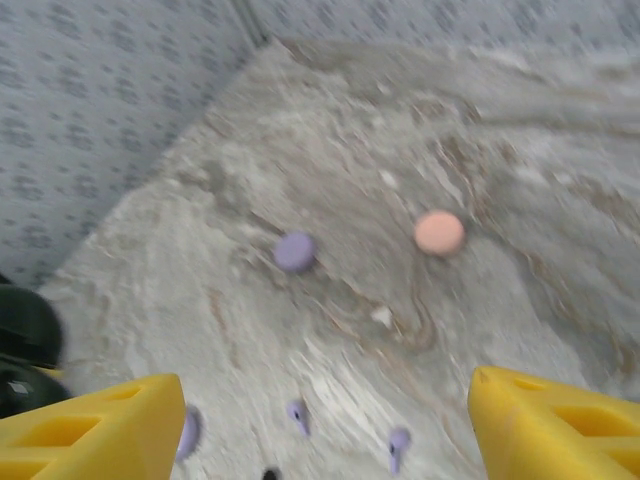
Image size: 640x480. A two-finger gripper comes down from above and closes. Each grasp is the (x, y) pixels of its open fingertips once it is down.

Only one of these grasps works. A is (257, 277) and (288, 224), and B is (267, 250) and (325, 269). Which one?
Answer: B

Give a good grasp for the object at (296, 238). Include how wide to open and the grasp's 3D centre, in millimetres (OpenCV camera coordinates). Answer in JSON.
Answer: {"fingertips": [[274, 274], [319, 237]], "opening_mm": 70, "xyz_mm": [-30, 19, 468]}

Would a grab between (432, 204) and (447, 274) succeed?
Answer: Yes

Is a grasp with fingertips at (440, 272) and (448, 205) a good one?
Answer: Yes

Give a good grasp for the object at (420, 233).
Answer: [[406, 244], [472, 230]]

